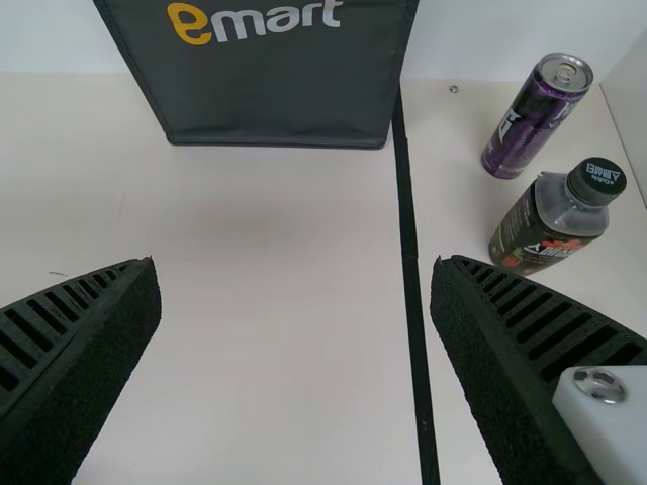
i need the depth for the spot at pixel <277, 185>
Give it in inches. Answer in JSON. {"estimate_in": 20.0}
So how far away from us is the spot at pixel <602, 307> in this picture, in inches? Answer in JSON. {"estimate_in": 17.7}
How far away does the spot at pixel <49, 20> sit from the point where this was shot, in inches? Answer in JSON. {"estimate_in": 20.2}
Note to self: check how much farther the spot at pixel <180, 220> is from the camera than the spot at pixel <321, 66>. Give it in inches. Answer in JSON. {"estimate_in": 2.9}
